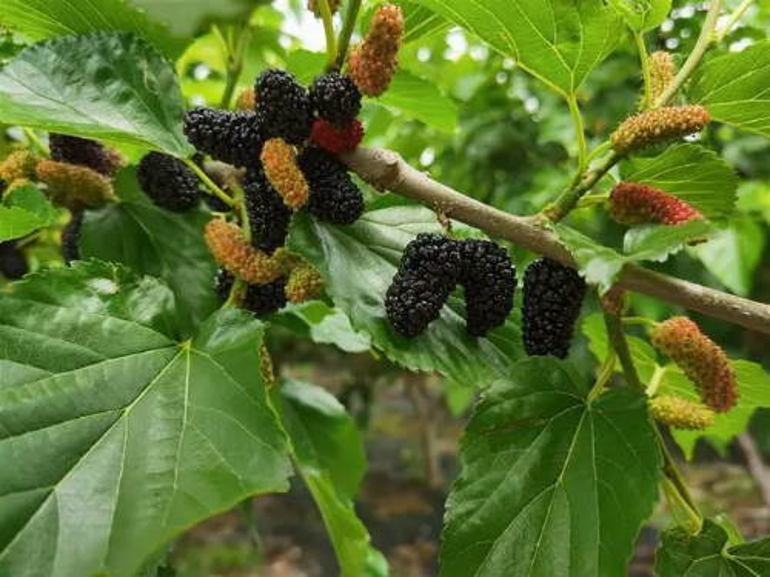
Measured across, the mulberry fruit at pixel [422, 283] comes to 0.014 m.
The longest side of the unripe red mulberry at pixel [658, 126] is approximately 0.025 m.
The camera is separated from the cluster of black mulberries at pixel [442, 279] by 0.303 m.
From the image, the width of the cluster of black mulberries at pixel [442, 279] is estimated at 0.033 m.
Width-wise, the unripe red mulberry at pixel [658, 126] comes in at 0.008 m.
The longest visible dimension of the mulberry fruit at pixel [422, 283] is 0.027 m.
